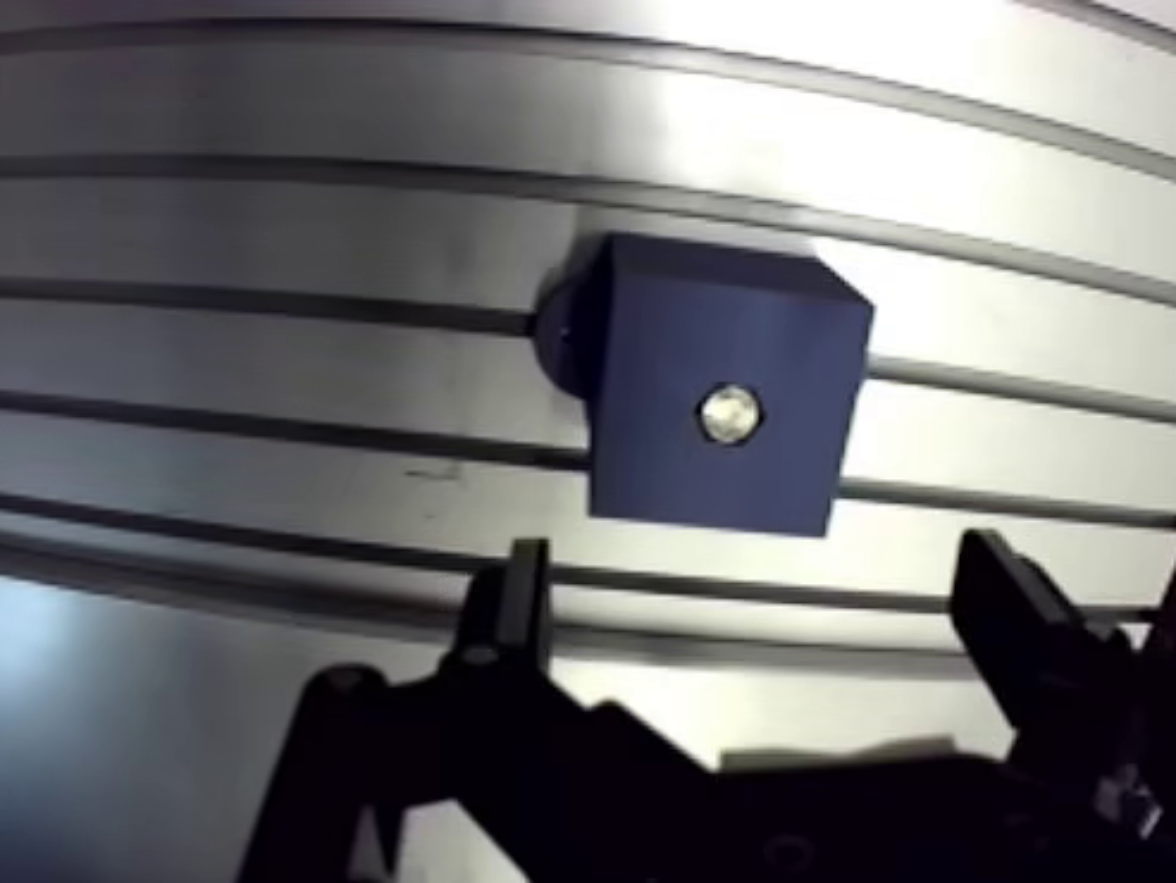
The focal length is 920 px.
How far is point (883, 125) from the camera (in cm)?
29.1
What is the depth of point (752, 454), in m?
0.264
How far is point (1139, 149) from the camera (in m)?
0.297
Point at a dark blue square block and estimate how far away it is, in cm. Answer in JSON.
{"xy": [726, 316], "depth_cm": 24.8}
